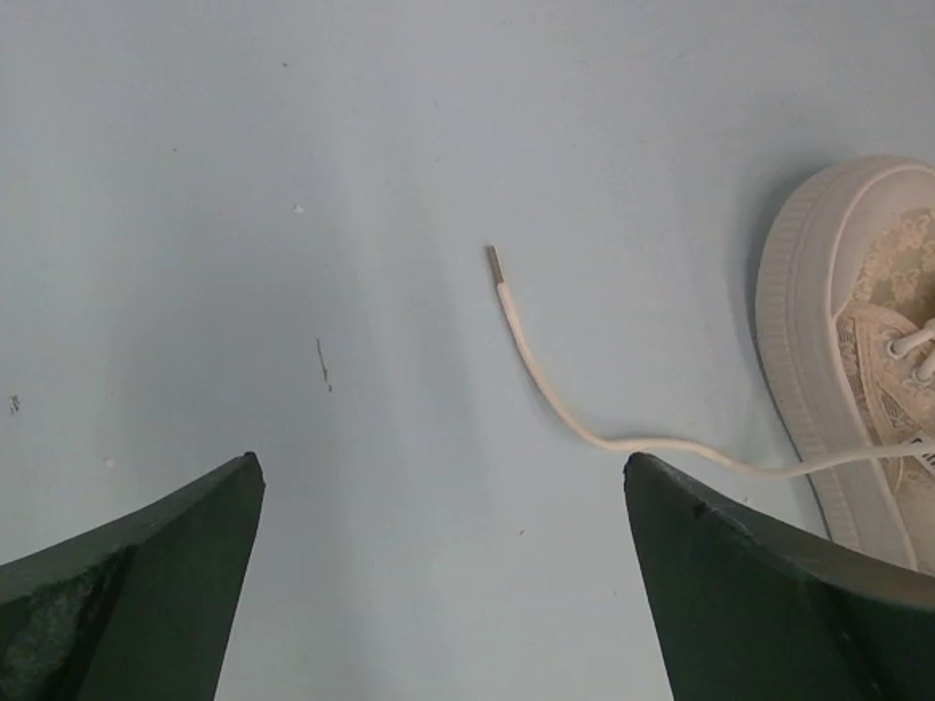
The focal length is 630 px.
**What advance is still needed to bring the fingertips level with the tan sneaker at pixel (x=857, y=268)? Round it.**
5 inches

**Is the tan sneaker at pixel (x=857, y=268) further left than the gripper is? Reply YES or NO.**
NO

